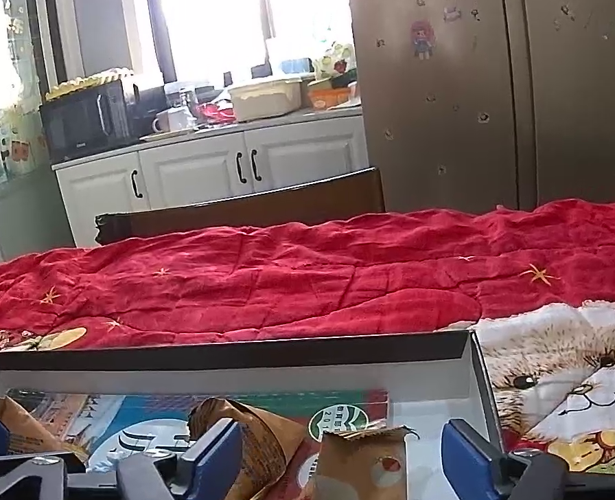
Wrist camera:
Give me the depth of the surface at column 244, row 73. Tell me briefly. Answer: 2.14 m from the camera.
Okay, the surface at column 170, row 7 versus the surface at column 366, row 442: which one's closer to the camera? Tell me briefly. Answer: The surface at column 366, row 442 is closest.
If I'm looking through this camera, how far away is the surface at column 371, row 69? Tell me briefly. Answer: Its depth is about 1.26 m.
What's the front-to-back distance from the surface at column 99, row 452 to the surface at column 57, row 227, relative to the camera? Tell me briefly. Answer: About 1.91 m.
